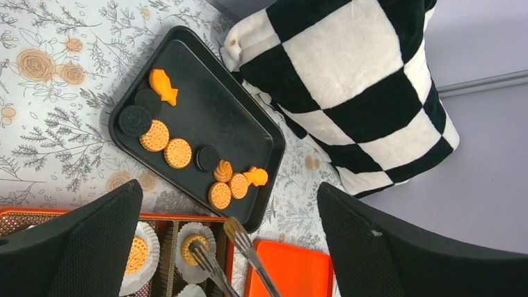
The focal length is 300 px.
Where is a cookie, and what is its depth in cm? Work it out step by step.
Pixel: (178, 153)
Edges: (178, 138), (178, 168)
Size in the image = 168 − 138 = 30 px
Real size ≈ 4.8 cm
Depth = focal length × real size / size in the image = 300 × 4.8 / 30 = 48.0 cm
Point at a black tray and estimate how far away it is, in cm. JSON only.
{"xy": [216, 109], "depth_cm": 55.7}
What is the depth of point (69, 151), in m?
0.37
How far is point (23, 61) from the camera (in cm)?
34.7
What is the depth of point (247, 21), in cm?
52.9
